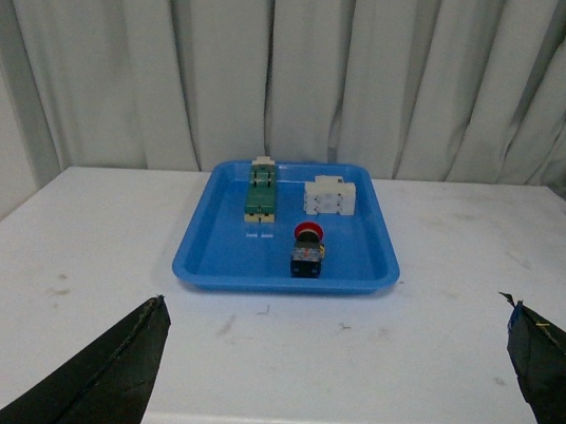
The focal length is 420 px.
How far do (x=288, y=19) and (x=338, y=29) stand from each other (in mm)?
71

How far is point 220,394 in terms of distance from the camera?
0.376 m

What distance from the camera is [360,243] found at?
22.77 inches

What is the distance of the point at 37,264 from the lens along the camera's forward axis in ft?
1.751

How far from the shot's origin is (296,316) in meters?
0.460

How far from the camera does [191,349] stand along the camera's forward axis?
420mm

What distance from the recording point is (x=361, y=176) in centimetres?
68.7

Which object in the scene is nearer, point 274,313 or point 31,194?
point 274,313

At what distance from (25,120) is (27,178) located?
90mm

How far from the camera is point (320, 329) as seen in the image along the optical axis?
0.445 m

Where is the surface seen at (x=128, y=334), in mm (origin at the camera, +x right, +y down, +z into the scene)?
(-30, 24, 83)

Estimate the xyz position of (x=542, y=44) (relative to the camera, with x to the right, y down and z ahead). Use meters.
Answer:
(0.376, -0.243, 0.597)

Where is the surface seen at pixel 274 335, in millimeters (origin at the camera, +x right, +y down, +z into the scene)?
(-9, 128, 436)

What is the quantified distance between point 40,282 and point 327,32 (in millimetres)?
495

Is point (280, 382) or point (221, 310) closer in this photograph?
point (280, 382)

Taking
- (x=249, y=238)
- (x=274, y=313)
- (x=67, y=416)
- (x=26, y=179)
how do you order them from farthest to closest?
(x=26, y=179), (x=249, y=238), (x=274, y=313), (x=67, y=416)

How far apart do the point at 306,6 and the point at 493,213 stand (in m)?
0.422

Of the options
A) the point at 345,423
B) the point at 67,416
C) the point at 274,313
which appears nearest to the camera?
the point at 67,416

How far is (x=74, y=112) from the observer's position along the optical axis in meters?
0.697

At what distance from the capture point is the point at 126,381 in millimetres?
81

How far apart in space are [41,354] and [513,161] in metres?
0.728

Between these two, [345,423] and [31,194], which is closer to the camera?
[345,423]

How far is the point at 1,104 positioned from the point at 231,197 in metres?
0.353
